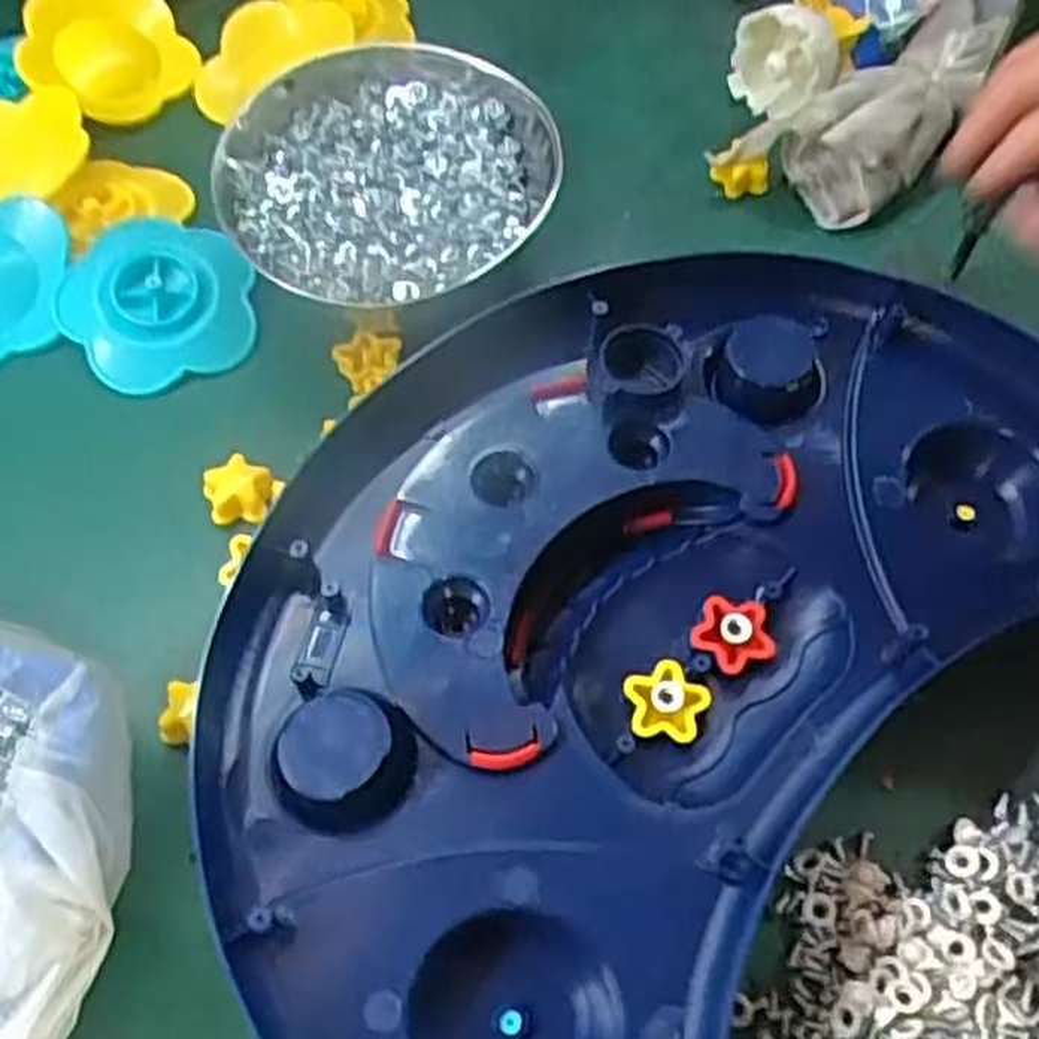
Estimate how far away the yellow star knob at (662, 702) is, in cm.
33.4
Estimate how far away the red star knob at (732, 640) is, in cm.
34.5
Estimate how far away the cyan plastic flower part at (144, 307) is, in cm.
41.5
